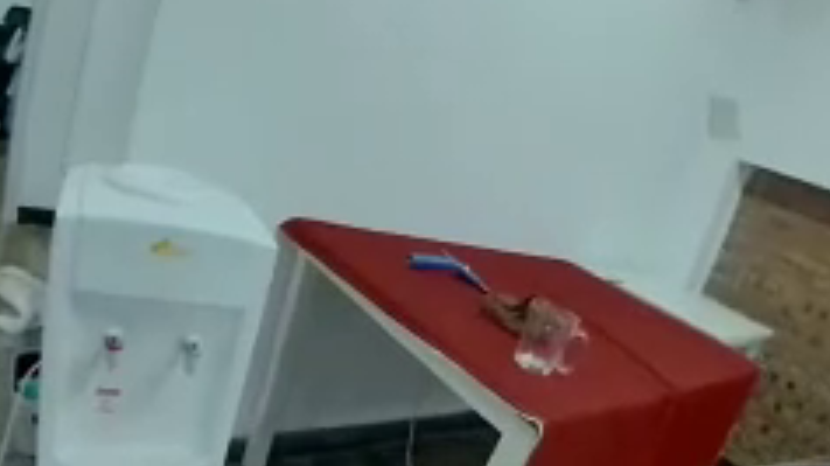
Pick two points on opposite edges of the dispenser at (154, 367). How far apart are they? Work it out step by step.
Real span ≈ 29.5 cm
Opposite edges: (41, 353), (246, 379)
Span in the image = √((246 − 41)² + (379 − 353)²) = 207 px
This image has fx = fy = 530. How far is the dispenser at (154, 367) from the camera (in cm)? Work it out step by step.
Distance from the camera = focal length × real span ÷ span in the image = 530 × 29.5 ÷ 207 = 75.5 cm
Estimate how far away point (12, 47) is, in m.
3.437
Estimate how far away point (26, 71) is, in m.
2.400
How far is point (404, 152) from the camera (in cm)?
134.2
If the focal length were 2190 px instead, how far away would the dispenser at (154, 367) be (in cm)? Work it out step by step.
Distance from the camera = focal length × real span ÷ span in the image = 2190 × 29.5 ÷ 207 = 312.1 cm
